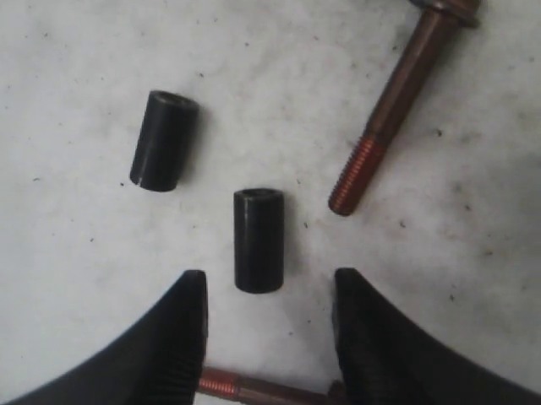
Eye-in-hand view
Say which is nearer to the lens: the black sleeve @ (x=259, y=240) or the point at (x=104, y=37).
(1) the point at (x=104, y=37)
(2) the black sleeve @ (x=259, y=240)
-> 2
How far away from the viewer does the loose bolt @ (x=406, y=93) sit?
(1) 58 mm
(2) 120 mm
(3) 28 mm
(4) 247 mm
-> 2
The black sleeve @ (x=259, y=240) from the point at (x=506, y=66), distance?
(1) 90 mm
(2) 52 mm
-> 1
Give me the depth of the point at (x=55, y=57).
(1) 173 mm
(2) 275 mm
-> 1
Which is the far one, the point at (x=265, y=212) or the point at (x=214, y=339)?
(1) the point at (x=214, y=339)
(2) the point at (x=265, y=212)
-> 1
distance the point at (x=303, y=61) and the loose bolt @ (x=406, y=93)
(1) 37 mm
(2) 17 mm
-> 1
Please tell me the depth of the point at (x=506, y=66) as seen from the camera.
(1) 118 mm
(2) 248 mm
(3) 56 mm
-> 1
